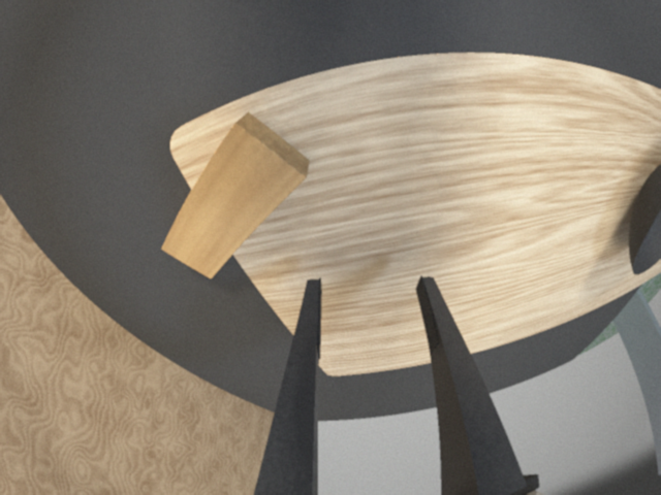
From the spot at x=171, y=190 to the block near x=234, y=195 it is 4 cm.
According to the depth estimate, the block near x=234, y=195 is 9 cm from the camera.
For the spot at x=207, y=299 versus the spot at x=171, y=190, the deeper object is the spot at x=207, y=299.
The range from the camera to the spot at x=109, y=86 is 7 cm.
